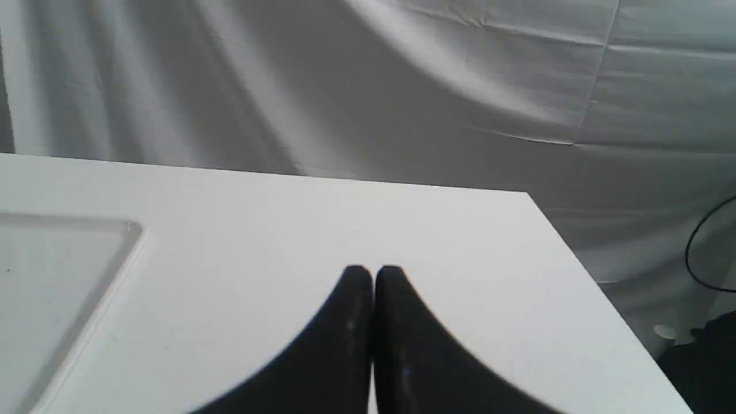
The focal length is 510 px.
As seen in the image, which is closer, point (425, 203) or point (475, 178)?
point (425, 203)

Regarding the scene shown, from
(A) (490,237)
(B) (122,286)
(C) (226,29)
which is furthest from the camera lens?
(C) (226,29)

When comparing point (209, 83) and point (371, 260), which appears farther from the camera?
point (209, 83)

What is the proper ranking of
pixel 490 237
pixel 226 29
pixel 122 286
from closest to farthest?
pixel 122 286, pixel 490 237, pixel 226 29

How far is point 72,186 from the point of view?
0.577 m

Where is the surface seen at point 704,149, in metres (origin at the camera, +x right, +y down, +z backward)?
(0.710, -0.096, -1.094)

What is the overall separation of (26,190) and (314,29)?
52.5cm

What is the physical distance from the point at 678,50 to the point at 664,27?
59 millimetres

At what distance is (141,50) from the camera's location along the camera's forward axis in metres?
0.866

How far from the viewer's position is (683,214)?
116.4 centimetres

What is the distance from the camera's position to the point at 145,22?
2.791 ft

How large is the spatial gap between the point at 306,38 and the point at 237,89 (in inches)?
5.99

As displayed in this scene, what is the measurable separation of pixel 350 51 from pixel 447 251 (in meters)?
0.500

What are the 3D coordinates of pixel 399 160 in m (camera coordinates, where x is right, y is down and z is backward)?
(0.063, -0.068, -1.031)

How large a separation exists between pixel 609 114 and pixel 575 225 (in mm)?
255

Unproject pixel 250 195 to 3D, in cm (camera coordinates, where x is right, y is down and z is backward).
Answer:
(-14.2, 0.1, -62.2)

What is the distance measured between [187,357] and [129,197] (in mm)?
265

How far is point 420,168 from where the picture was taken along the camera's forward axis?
1.045 m

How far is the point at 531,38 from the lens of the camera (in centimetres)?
95.7

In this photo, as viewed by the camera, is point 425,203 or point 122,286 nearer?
point 122,286

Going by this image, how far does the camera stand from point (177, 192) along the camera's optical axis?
0.601 m

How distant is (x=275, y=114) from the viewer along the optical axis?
3.107ft

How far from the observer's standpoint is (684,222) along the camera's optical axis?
3.853 ft
